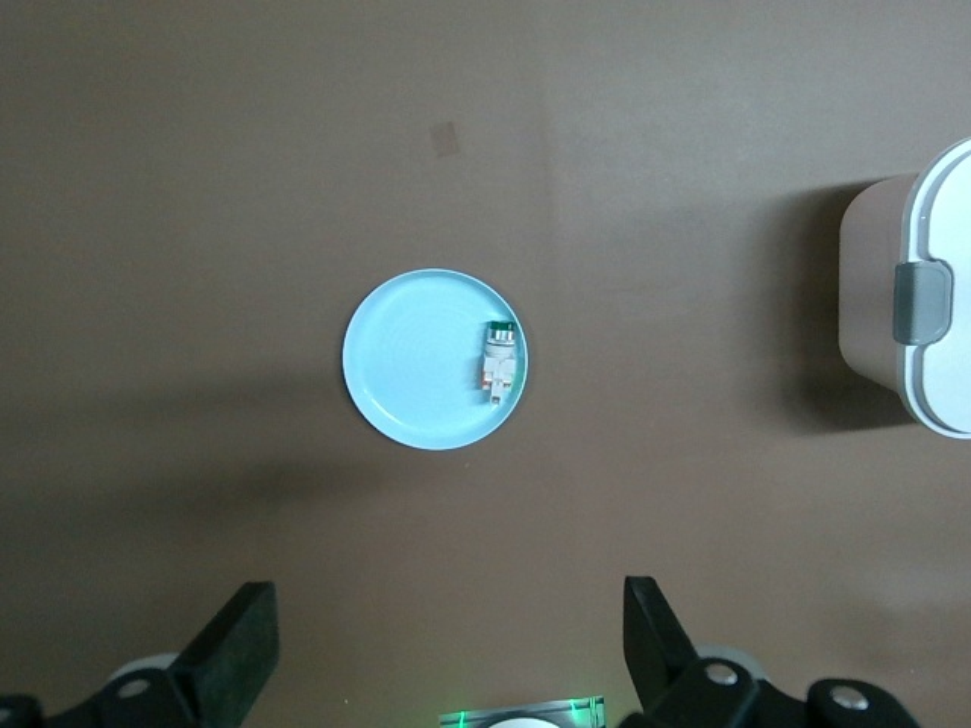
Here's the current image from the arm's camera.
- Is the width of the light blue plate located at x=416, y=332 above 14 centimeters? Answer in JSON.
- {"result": true}
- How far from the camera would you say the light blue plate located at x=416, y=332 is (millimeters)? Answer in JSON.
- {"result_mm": 591}
